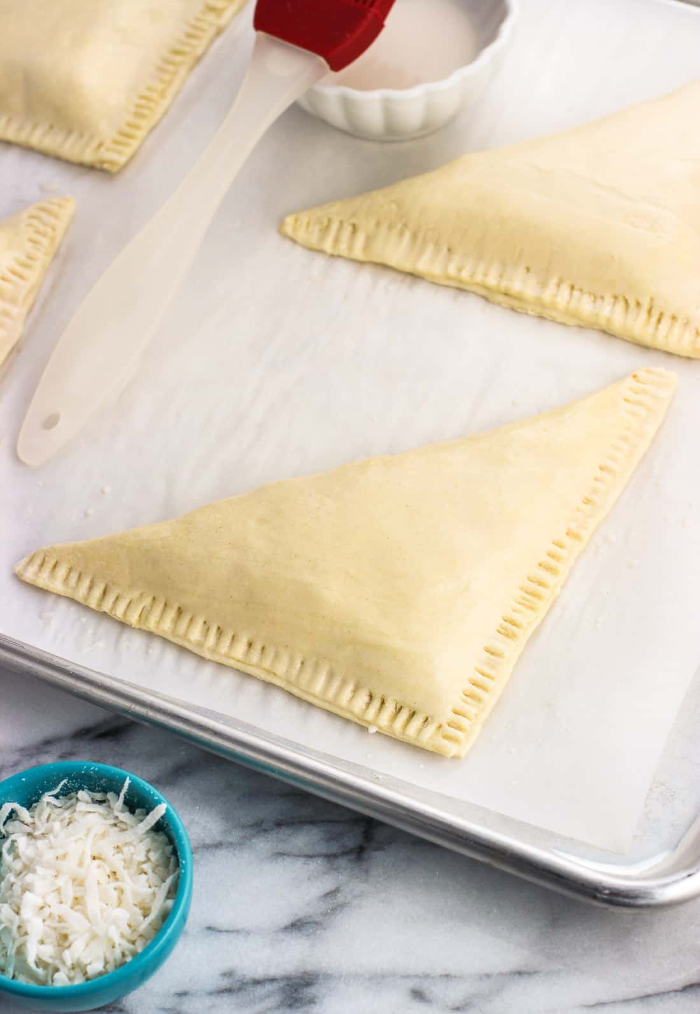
The Euclidean distance from the uncooked puff pastry triangle at [382, 567] to the white plastic brush handle at [157, 259] measures 4 inches.
The distance from the camera to the uncooked puff pastry triangle at [382, 567] is 16 inches.
Relative to the camera, the white plastic brush handle sits at a depth of 18 inches.
